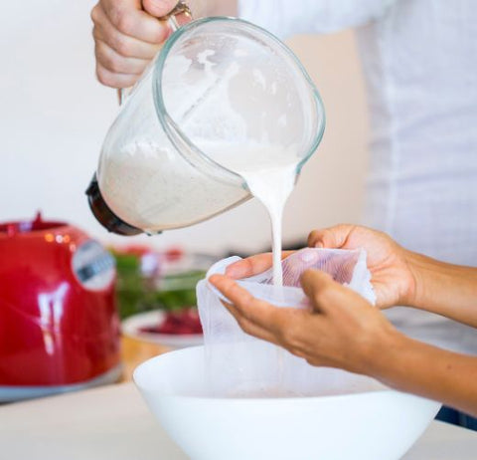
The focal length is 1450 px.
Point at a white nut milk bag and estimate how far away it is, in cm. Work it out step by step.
Location: (264, 357)
Endpoints: (211, 387), (364, 256)
Apparent span = sqrt((364 - 211)**2 + (387 - 256)**2) = 201 px
Physical span ~ 16.5 cm
Distance = focal length * physical span / apparent span = 1450 * 16.5 / 201 = 119.0 cm
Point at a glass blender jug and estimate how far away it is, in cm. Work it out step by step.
Location: (198, 122)
Endpoints: (98, 218), (287, 49)
Apparent span = sqrt((287 - 98)**2 + (218 - 49)**2) = 254 px
Physical span ~ 21.1 cm
Distance = focal length * physical span / apparent span = 1450 * 21.1 / 254 = 120.5 cm
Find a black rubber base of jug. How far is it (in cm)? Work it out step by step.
Location: (107, 213)
Endpoints: (87, 187), (127, 235)
Apparent span = sqrt((127 - 87)**2 + (235 - 187)**2) = 62 px
Physical span ~ 5.5 cm
Distance = focal length * physical span / apparent span = 1450 * 5.5 / 62 = 128.6 cm
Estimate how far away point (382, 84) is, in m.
1.549
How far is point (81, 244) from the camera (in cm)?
157.4
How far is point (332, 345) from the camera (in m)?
1.044
